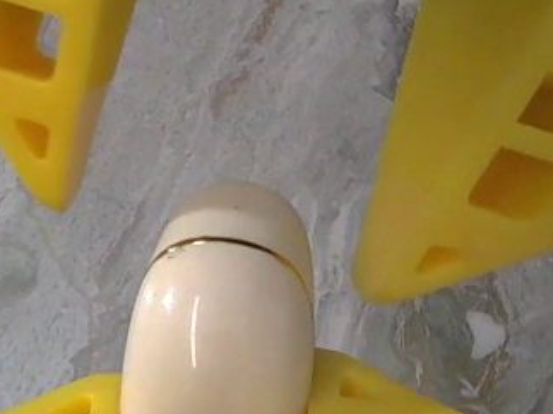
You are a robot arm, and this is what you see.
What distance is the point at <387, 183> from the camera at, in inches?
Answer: 4.3 inches.
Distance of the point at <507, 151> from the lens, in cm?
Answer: Somewhere near 9.8 centimeters.
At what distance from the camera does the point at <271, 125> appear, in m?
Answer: Around 0.345 meters.
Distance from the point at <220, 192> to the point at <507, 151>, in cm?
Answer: Roughly 4.1 centimeters.
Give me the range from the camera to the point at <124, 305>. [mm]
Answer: It's roughly 296 millimeters from the lens.
